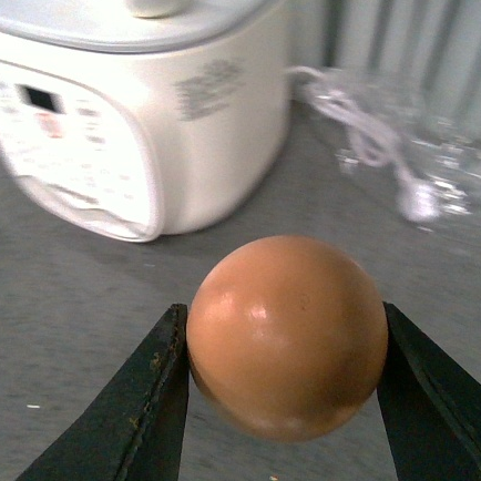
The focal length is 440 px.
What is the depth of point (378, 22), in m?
0.43
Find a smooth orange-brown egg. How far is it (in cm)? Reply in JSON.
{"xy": [287, 328], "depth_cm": 7.7}
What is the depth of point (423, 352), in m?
0.08
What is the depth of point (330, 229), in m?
0.35
